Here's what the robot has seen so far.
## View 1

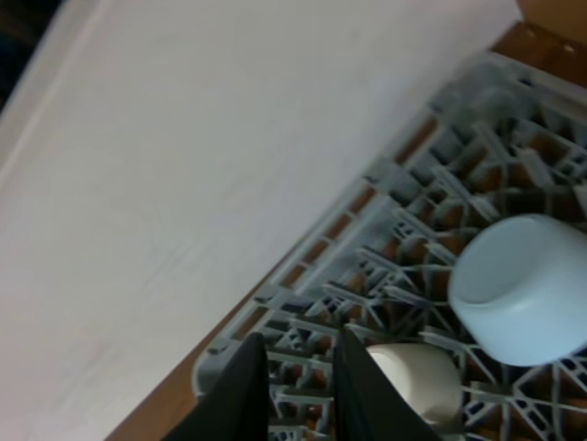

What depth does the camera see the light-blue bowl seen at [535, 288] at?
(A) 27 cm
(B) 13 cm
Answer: A
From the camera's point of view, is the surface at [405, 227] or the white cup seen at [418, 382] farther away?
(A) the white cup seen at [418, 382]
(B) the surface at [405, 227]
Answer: B
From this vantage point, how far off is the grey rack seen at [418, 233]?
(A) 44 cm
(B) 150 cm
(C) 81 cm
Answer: A
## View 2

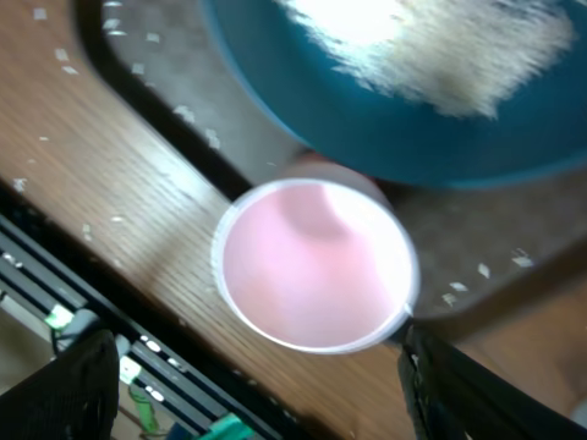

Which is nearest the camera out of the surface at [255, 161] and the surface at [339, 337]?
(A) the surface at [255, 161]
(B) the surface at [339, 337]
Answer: B
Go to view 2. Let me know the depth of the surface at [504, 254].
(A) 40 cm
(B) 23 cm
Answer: B
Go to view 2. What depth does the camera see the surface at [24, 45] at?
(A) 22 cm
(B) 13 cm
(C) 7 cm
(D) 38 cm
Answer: A
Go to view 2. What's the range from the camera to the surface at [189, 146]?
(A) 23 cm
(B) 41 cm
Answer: A
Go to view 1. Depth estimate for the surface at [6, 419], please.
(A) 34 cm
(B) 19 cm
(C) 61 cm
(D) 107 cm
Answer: C
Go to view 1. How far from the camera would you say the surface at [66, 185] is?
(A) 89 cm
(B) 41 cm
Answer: B
